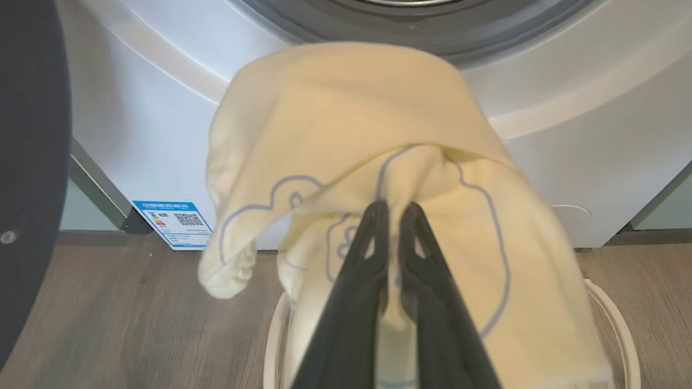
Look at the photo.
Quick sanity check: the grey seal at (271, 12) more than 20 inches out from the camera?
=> no
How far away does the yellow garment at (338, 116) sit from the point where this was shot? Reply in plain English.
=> That's 4.2 inches.
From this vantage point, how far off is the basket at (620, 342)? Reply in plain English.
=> 11.6 inches, roughly.
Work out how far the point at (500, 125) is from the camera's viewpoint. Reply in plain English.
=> Maybe 12.6 inches.
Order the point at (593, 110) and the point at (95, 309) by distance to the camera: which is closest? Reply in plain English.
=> Going with the point at (593, 110).
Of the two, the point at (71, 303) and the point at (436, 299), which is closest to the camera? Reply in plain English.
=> The point at (436, 299) is nearer the lens.
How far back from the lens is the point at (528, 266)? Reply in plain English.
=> The point at (528, 266) sits about 3.7 inches away.
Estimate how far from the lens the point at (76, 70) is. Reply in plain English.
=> Looks like 11.6 inches.
